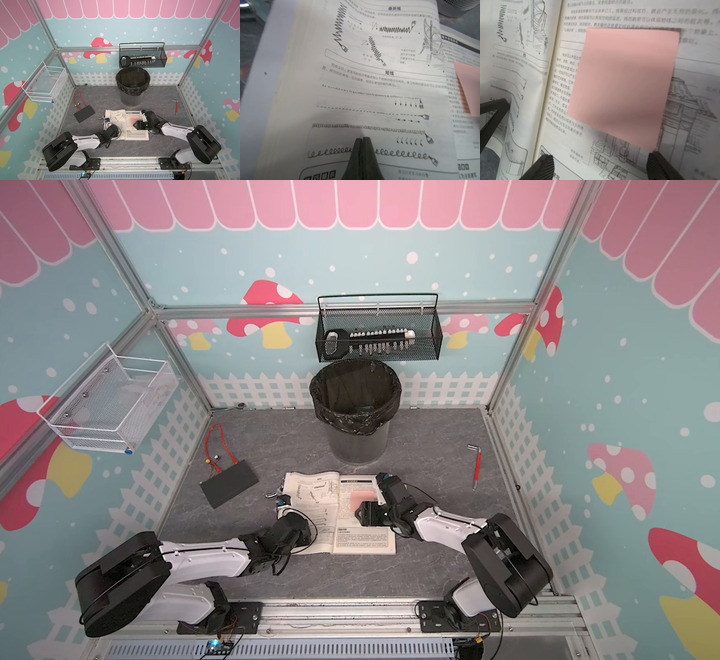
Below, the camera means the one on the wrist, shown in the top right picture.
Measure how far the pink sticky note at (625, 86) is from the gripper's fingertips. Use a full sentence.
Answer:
Measured from the fingertips, the pink sticky note at (625, 86) is 0.055 metres away.
